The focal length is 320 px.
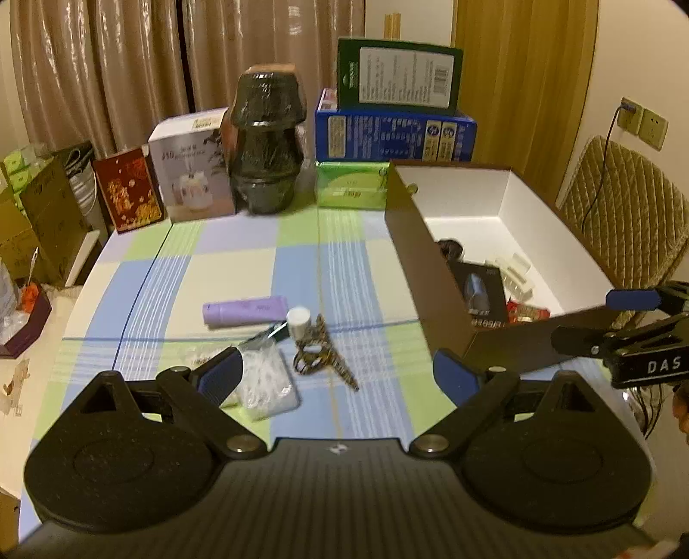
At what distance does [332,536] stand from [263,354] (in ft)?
1.063

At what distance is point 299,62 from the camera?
117.0cm

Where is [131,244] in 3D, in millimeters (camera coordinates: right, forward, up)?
(-392, 519, 60)

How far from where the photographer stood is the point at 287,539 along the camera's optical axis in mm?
37

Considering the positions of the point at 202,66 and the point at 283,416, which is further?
the point at 202,66

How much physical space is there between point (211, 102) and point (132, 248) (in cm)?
106.9

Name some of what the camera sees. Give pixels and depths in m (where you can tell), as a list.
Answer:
- checked cloth (241,275): 0.468 m
- white-capped bottle (297,323): 0.355 m
- purple tube (245,310): 0.392 m
- clear packet (265,379)
- brown open box (424,275): 0.373 m

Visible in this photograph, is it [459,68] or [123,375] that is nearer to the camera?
[123,375]

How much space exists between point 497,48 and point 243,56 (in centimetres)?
104.6

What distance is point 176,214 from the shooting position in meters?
0.550

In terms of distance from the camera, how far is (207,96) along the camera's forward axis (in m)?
1.218

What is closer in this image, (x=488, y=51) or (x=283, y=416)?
(x=283, y=416)

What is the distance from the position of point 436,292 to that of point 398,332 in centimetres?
8.2

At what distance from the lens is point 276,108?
44.0cm

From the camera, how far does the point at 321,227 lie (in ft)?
1.825

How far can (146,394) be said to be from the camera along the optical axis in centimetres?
8.2

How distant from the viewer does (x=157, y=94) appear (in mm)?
1121

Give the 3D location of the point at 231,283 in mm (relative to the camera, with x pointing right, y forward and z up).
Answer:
(-157, 453, -12)
